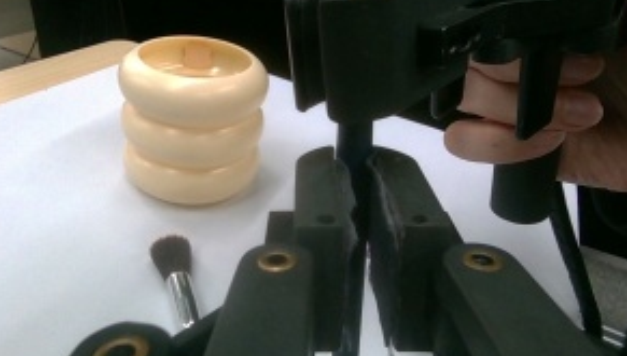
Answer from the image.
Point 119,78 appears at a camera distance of 30 centimeters.
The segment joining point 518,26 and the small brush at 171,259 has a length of 23 centimeters.
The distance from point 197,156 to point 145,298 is 10 centimeters.
